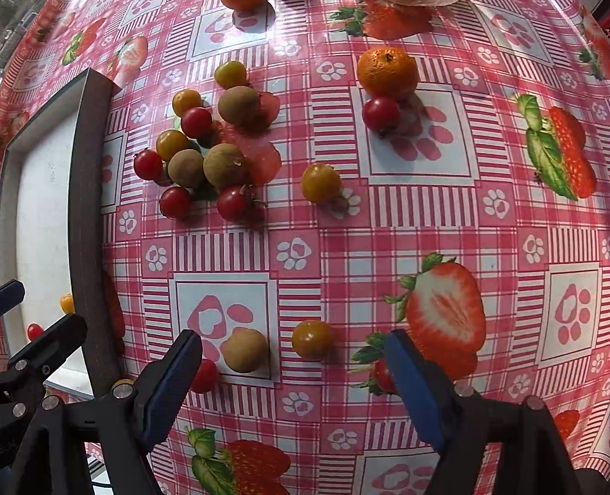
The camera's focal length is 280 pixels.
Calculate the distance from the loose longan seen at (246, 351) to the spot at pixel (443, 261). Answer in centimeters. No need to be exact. 12 centimeters.
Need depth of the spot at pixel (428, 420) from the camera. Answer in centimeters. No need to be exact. 6 centimeters.
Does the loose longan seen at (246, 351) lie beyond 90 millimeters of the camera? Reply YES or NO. YES.
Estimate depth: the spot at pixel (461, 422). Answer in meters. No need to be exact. 0.06 meters.
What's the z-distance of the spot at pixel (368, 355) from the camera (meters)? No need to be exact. 0.15 meters.
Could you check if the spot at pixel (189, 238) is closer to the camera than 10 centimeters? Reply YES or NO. NO.
